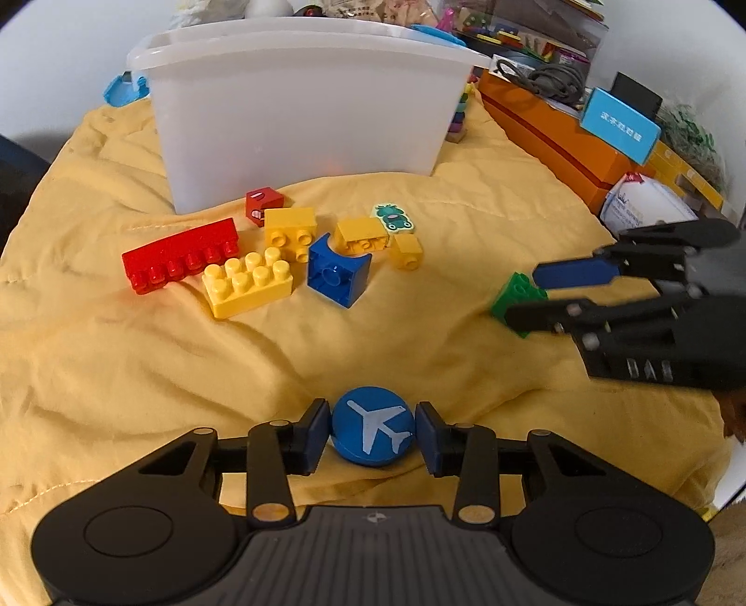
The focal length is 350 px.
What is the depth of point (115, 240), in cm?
19.0
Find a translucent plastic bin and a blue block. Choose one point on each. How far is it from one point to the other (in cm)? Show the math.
Translucent plastic bin: at (280, 101), depth ~ 17.9 cm
Blue block: at (338, 276), depth ~ 18.2 cm
Difference in the image plane ~ 12.2 cm
Depth difference = 18.2 - 17.9 = 0.3 cm
Total distance = sqrt(difference in the image plane**2 + depth difference**2) = sqrt(12.2**2 + 0.3**2) = 12.2 cm
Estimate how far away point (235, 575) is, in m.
0.043
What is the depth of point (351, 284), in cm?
18.4
